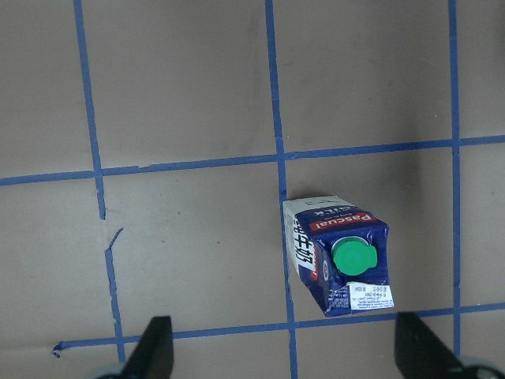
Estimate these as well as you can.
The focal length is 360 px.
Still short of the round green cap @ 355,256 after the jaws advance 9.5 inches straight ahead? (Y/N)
N
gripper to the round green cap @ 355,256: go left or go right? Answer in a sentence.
To center on the round green cap @ 355,256, the arm must translate right.
